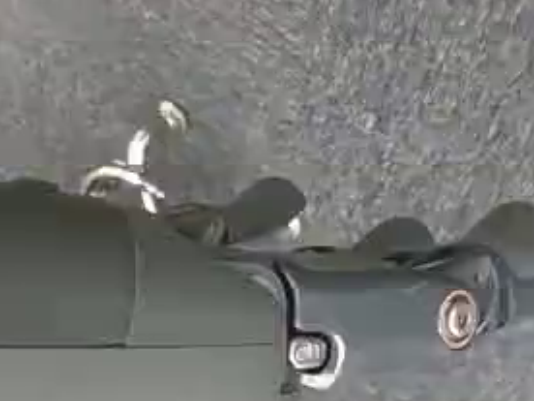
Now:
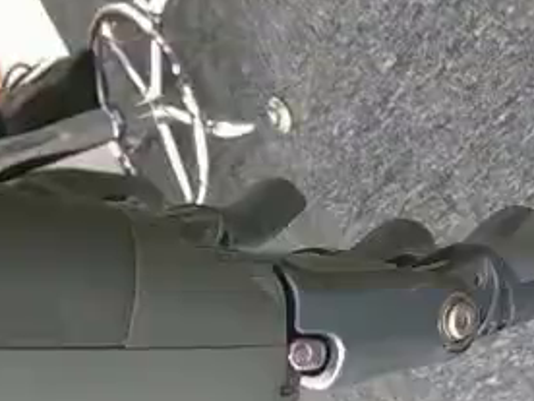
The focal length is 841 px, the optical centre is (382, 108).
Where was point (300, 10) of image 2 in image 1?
[271, 109]
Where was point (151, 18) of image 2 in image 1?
[135, 170]
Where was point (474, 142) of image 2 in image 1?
[477, 164]
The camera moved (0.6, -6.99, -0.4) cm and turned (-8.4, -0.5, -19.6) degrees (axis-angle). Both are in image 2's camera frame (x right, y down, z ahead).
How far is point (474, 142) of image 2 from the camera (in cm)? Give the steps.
Same point in image 1: (477, 164)
Lens distortion: small
Corrected for the turn = (477, 164) rotated by (8.4, 0.5, 19.6) degrees = (481, 73)
Disparity in y = 73 - 142 = -69 px
Pixels from centre = 73 - 108 = -35 px
Depth = (focal length * move down - pixels from centre * move ahead) / disparity = (841 * (-6.99) - (-35) * (-0.4)) / (-69) = (-5878.59 - 14) / (-69) = -5892.59 / (-69) = 85.4 cm
